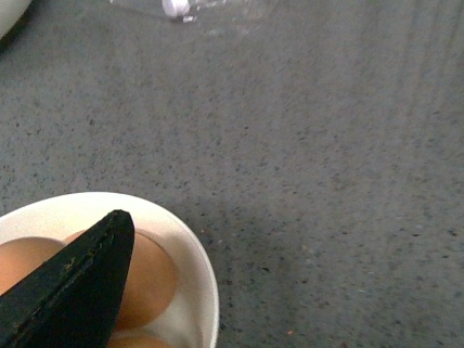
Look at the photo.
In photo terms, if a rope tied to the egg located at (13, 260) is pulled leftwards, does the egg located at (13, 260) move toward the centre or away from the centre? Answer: away from the centre
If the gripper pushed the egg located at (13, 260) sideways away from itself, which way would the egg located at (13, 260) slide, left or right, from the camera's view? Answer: left
